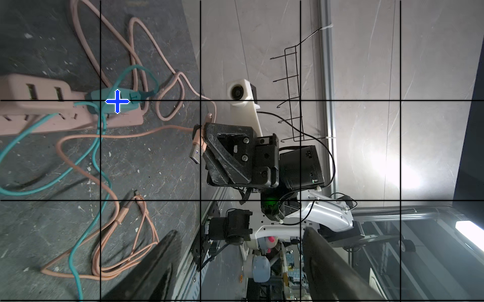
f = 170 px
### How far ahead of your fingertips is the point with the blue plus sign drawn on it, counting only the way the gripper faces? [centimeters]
About 15.5 cm

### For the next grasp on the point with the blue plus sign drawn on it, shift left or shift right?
Left

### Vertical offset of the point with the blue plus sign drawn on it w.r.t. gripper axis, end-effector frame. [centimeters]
Up by 3.7 cm

